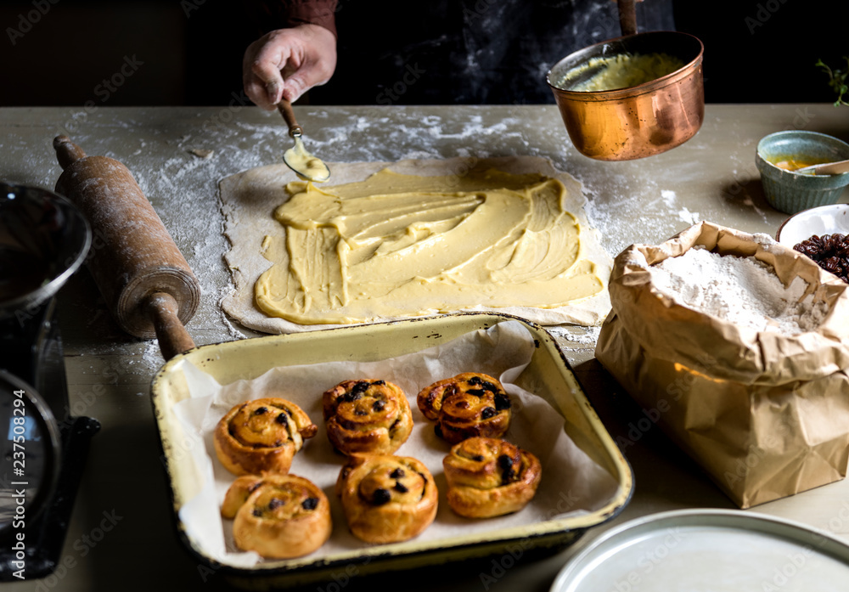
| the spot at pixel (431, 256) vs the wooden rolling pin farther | the spot at pixel (431, 256) |
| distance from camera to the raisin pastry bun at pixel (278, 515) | 750mm |
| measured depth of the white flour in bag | 862mm |
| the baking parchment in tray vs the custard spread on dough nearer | the baking parchment in tray |
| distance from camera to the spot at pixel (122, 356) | 993mm |
